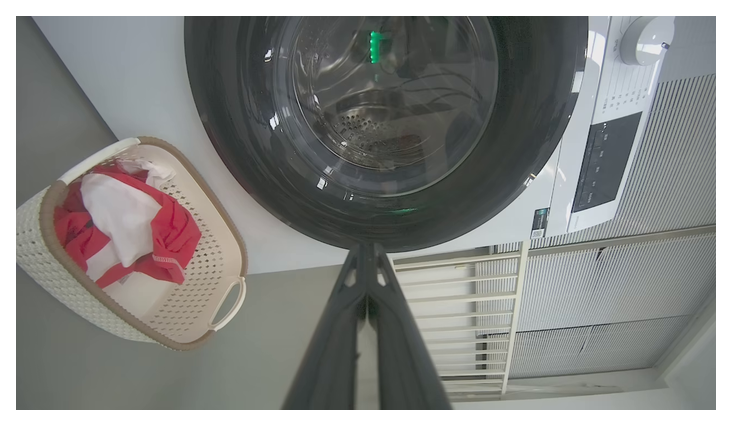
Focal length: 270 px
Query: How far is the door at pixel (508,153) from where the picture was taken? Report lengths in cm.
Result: The door at pixel (508,153) is at a depth of 39.2 centimeters.
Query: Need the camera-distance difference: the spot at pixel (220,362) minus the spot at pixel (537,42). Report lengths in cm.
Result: Subtracting the depth of the spot at pixel (537,42) from that of the spot at pixel (220,362) gives 34.8 centimeters.
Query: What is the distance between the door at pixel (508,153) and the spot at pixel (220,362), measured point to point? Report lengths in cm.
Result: distance from the door at pixel (508,153) to the spot at pixel (220,362) is roughly 77.9 centimeters
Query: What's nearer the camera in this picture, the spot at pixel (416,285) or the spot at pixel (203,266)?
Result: Between the spot at pixel (416,285) and the spot at pixel (203,266), the lens is nearest to the spot at pixel (203,266).
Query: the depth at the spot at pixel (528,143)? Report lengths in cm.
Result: The picture puts the spot at pixel (528,143) at a depth of 37.0 centimeters.
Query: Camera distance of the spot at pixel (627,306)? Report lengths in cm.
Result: The spot at pixel (627,306) appears at a camera distance of 179.6 centimeters.
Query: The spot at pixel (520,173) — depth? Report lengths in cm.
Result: In this image, the depth of the spot at pixel (520,173) is roughly 38.8 centimeters.
